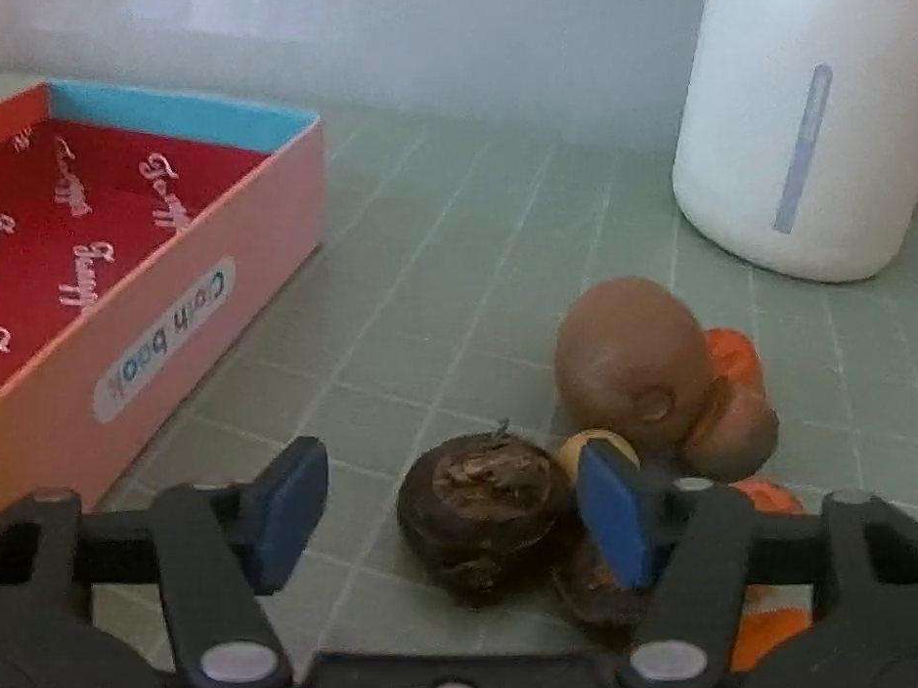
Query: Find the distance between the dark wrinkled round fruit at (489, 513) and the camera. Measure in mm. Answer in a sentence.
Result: From where the picture was taken, the dark wrinkled round fruit at (489, 513) is about 168 mm away.
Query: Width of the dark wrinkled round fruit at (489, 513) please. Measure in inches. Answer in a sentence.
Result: Measured across, the dark wrinkled round fruit at (489, 513) comes to 1.7 in.
